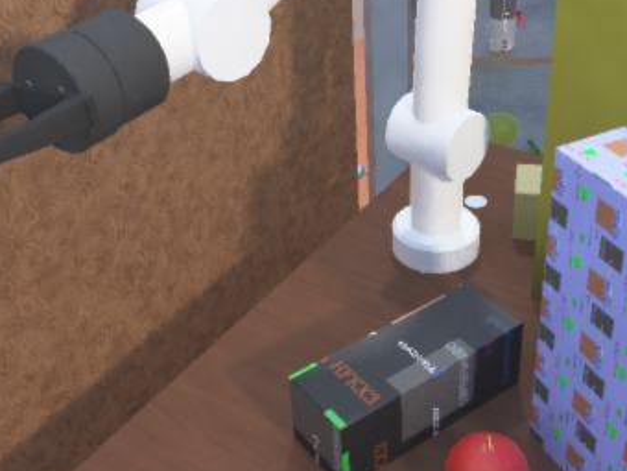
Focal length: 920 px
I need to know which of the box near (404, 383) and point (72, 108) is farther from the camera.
My answer is the box near (404, 383).
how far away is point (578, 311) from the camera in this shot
It's roughly 65.4 cm from the lens.
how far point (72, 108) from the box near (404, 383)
Looks like 33.8 cm.
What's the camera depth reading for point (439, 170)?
88.1 cm from the camera.
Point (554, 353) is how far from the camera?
It's 70.1 cm away.
